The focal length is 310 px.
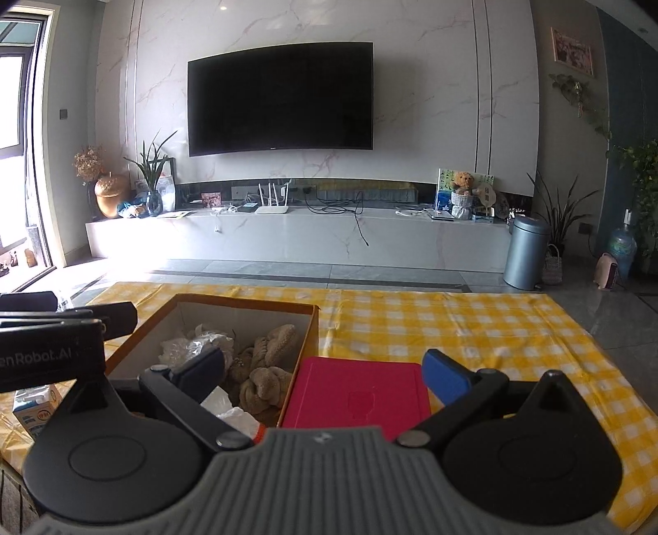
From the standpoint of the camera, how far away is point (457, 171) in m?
1.75

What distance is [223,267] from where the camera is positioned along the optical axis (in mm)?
1828

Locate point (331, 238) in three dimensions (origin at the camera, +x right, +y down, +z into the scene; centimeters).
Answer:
(4.3, -22.6, 178.4)

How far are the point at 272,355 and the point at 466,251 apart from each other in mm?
1661

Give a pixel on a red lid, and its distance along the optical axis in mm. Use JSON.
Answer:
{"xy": [358, 397], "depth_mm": 252}

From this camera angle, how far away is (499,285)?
5.202 ft

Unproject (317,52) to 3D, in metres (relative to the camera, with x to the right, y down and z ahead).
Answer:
(-0.038, -1.308, 1.452)

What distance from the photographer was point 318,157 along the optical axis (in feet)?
6.01

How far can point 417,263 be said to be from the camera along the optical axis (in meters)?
1.78

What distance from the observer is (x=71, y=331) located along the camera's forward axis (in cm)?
8.4

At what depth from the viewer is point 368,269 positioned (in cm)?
177.9

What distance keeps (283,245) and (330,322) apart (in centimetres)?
133.0

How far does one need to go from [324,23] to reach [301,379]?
2.04 meters

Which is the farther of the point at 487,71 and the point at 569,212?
the point at 569,212

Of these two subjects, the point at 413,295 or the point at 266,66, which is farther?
the point at 266,66

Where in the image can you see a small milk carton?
[35,410]

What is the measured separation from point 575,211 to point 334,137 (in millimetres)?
1872

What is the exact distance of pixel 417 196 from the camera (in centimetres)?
187.5
